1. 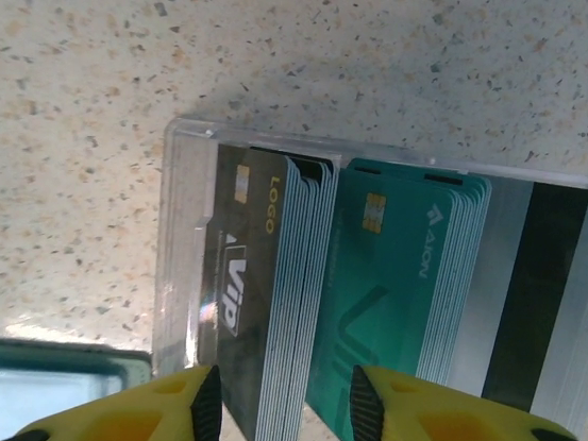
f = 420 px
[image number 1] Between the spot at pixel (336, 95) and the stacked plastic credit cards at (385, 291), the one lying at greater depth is the spot at pixel (336, 95).
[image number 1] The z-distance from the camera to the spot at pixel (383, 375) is 0.082 m.
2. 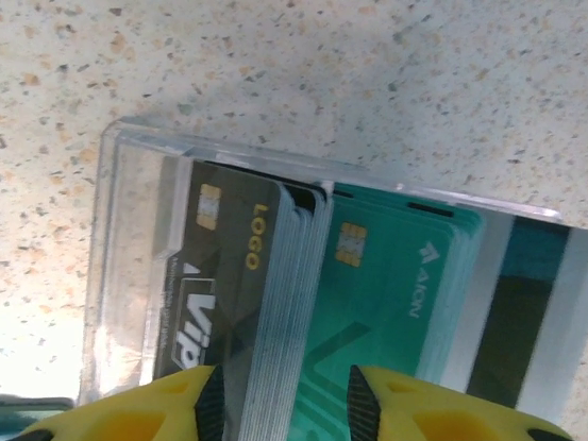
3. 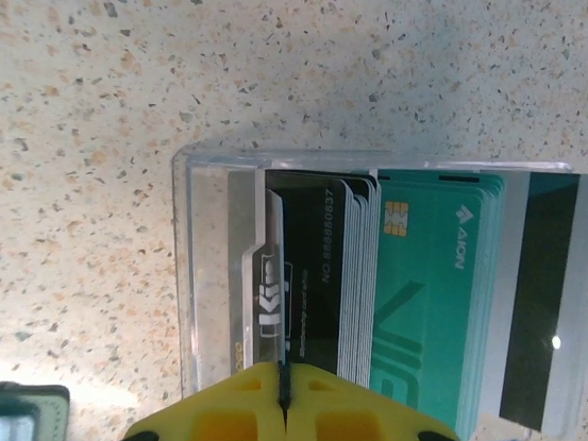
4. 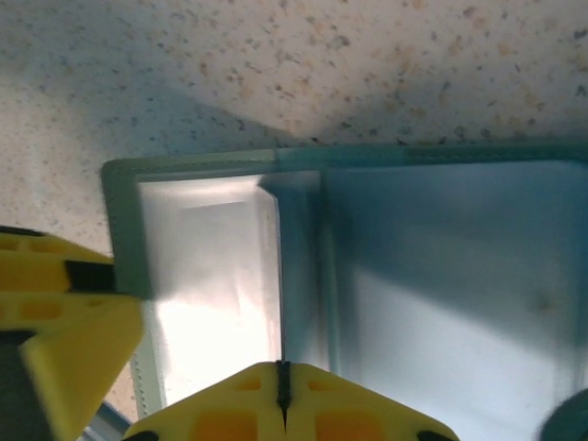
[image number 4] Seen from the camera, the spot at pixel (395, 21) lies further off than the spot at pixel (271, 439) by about 0.049 m.
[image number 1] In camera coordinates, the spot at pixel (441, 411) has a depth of 0.070 m.
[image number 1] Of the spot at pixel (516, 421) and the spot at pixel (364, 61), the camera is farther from the spot at pixel (364, 61).
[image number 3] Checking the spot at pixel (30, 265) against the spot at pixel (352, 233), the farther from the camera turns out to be the spot at pixel (30, 265).
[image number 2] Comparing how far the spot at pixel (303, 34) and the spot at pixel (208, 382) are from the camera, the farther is the spot at pixel (303, 34).
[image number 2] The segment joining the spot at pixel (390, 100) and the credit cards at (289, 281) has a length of 0.097 m.
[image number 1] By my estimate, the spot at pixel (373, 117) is 0.162 m from the camera.
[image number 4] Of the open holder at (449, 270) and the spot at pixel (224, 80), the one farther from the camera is the spot at pixel (224, 80).
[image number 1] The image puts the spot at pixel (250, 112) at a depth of 0.154 m.
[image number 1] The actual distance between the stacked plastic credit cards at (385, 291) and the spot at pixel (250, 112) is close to 0.082 m.
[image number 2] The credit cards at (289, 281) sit 0.091 m from the camera.
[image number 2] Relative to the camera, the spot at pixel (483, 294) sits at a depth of 0.107 m.
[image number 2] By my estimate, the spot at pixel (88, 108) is 0.121 m from the camera.
